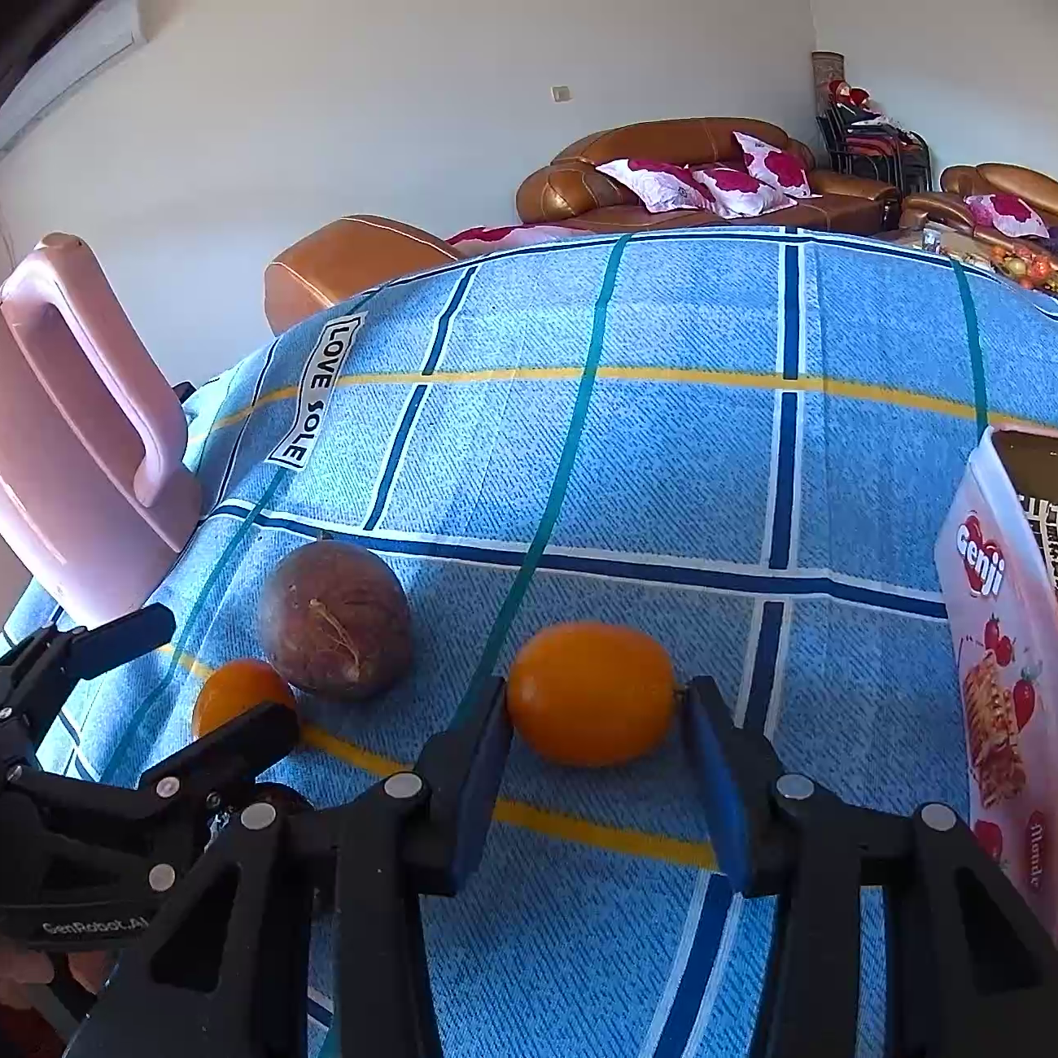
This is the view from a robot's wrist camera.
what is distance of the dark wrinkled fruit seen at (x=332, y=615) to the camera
11.4 centimetres
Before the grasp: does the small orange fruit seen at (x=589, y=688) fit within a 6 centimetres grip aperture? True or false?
True
